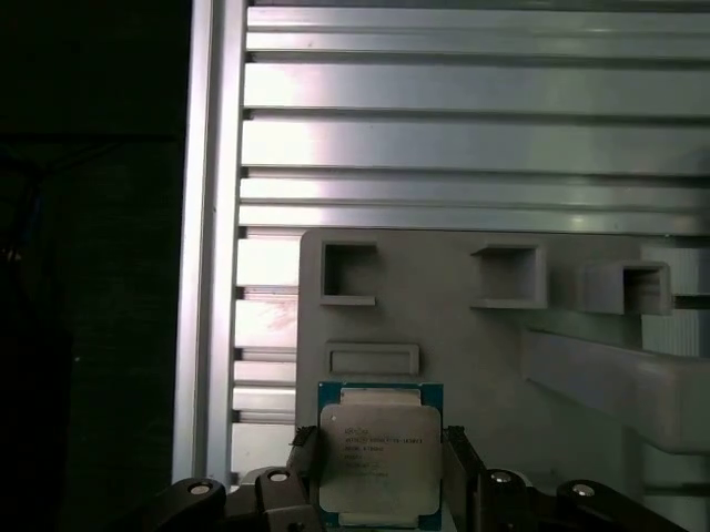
If you measured from the camera, would the cpu located at (379, 461) or the point at (683, 226) be closer?
cpu located at (379, 461)

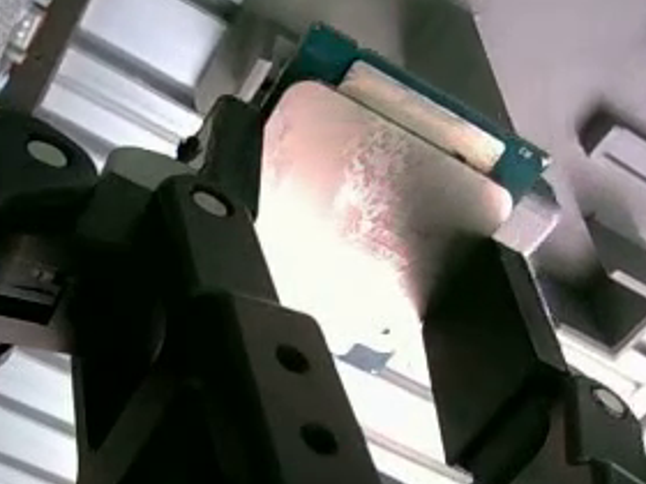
If you measured from the camera, would the cpu located at (372, 187) or the point at (633, 141) be closer?
cpu located at (372, 187)

